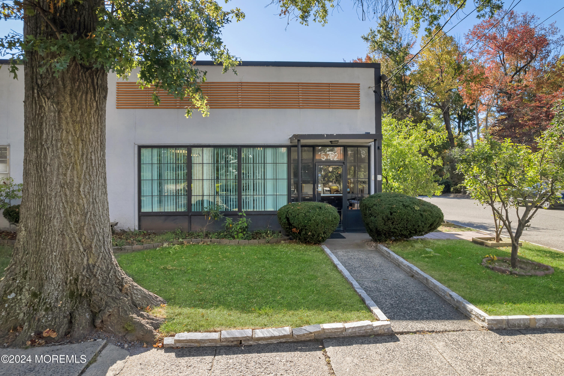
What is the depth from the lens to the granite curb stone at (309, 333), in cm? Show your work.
Opposite edges: (293, 335), (322, 330)
Real size parallel to the image plane ~ 33.7 cm
Size in pixels = sqrt((322 - 293)**2 + (335 - 330)**2) = 29 px
Focal length ~ 310 px
Distance from the camera = focal length * real size / size in pixels = 310 * 33.7 / 29 = 360.2 cm
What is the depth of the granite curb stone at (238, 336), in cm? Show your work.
Opposite edges: (220, 336), (252, 334)
Real size parallel to the image plane ~ 35.3 cm
Size in pixels = sqrt((252 - 220)**2 + (336 - 334)**2) = 32 px
Distance from the camera = focal length * real size / size in pixels = 310 * 35.3 / 32 = 342.0 cm
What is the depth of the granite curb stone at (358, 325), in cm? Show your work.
Opposite edges: (345, 327), (372, 324)
Real size parallel to the image plane ~ 32.5 cm
Size in pixels = sqrt((372 - 345)**2 + (327 - 324)**2) = 27 px
Distance from the camera = focal length * real size / size in pixels = 310 * 32.5 / 27 = 373.1 cm
